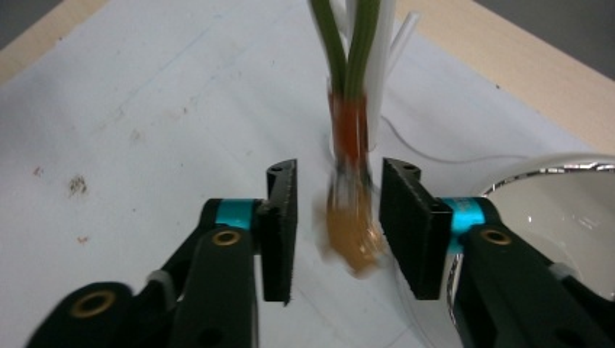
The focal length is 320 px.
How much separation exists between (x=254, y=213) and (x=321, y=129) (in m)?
0.21

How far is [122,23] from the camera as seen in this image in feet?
1.19

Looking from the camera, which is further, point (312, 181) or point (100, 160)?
point (100, 160)

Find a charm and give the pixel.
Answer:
(351, 232)

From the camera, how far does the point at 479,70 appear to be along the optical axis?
0.901 ft

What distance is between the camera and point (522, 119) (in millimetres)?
254

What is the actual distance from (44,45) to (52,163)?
0.531 feet

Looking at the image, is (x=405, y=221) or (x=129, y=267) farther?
(x=129, y=267)

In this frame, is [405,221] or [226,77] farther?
[226,77]

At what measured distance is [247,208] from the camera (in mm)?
82

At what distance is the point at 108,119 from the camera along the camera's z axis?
322 mm

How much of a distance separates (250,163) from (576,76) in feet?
0.95

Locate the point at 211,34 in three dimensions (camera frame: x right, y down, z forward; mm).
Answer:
(-103, -149, 336)

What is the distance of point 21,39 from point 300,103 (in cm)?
36.8

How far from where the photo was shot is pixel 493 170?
239 mm

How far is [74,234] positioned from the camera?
0.947 feet

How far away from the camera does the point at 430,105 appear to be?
0.27 m

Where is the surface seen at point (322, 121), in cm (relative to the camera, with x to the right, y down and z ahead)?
(1.4, -4.7, 28.4)
